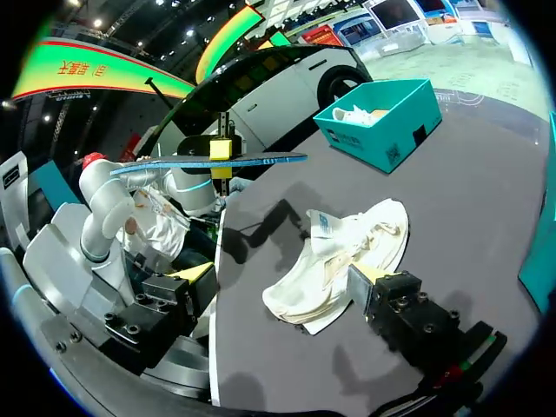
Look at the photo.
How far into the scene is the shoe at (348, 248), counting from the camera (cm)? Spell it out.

Twenty-four centimetres

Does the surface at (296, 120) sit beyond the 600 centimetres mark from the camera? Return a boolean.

False

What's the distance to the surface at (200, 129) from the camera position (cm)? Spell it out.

Two hundred thirty-nine centimetres

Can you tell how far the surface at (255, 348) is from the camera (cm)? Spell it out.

Thirty centimetres

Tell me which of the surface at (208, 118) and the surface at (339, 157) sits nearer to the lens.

The surface at (339, 157)

